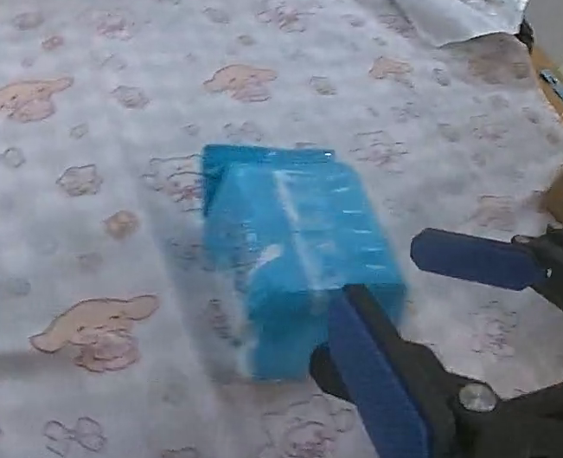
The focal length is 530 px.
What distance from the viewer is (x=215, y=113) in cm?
28.9

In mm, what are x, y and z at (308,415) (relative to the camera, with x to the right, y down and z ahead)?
(14, 76, 209)

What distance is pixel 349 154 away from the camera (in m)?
0.313

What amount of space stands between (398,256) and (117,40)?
0.206m

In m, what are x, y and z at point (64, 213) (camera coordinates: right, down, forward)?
(-0.093, -0.005, 0.214)

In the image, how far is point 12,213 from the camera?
0.204 m

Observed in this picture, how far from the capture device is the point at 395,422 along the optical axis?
89 mm

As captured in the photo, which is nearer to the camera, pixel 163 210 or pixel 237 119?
pixel 163 210

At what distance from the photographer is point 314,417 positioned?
0.209 meters

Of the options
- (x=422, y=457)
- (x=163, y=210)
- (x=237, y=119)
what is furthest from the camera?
(x=237, y=119)

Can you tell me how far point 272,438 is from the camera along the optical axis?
197mm

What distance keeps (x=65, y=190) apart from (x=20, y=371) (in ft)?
0.284

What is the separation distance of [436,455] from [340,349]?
0.147 feet

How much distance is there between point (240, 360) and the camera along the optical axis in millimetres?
209

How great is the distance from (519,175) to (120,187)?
0.984 ft

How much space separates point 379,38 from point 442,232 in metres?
0.251

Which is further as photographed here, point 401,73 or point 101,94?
point 401,73

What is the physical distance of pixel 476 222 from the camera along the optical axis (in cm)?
32.5

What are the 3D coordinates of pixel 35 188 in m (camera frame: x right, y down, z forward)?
(-0.108, -0.016, 0.215)

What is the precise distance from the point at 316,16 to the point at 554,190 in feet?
0.752

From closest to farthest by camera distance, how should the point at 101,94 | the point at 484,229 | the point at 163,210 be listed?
the point at 163,210 < the point at 101,94 < the point at 484,229

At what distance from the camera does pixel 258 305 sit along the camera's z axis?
0.612 feet

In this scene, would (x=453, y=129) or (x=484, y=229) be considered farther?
(x=453, y=129)
